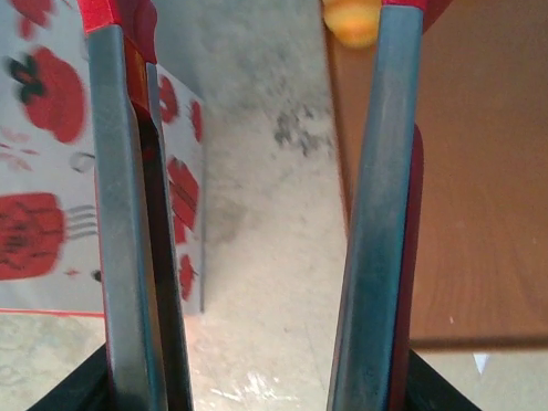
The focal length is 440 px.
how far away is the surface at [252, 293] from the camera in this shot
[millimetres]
About 366mm from the camera.

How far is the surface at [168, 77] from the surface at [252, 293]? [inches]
I'd say 8in.

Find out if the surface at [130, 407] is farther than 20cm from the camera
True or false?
false

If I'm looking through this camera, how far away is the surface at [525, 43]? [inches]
Approximately 13in.

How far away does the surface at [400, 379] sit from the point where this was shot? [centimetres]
The surface at [400, 379] sits about 7cm away.

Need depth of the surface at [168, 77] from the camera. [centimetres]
I'd estimate 37cm.

